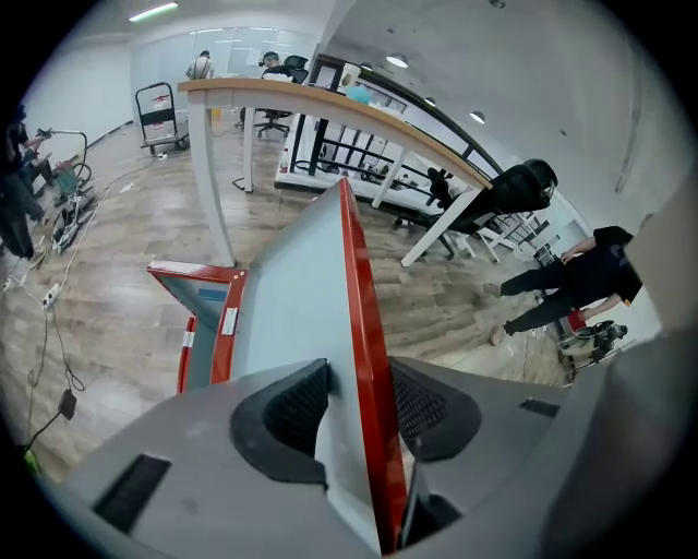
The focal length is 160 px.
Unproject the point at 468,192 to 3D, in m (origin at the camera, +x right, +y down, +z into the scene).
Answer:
(0.596, -0.446, 0.690)

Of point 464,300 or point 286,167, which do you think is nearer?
point 286,167

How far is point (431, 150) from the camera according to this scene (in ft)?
1.504

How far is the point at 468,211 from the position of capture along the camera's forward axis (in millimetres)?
976

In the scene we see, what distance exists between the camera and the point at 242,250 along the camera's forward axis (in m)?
0.789

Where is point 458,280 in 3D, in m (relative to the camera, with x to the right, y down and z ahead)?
(0.999, 0.007, 1.399)

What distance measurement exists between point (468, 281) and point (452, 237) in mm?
672

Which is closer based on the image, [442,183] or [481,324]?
[442,183]

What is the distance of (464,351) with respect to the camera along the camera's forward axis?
98.4cm

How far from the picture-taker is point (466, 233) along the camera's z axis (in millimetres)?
1148

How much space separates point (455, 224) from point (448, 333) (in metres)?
0.796

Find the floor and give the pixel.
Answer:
[121,217]

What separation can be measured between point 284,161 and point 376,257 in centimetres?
102.9

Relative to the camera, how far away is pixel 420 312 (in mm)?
1010

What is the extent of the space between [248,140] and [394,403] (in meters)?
1.328

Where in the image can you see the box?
(201, 300)

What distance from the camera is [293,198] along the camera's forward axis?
1.172m

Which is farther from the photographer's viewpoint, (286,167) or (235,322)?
(286,167)

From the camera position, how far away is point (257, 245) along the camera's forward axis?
33.14 inches
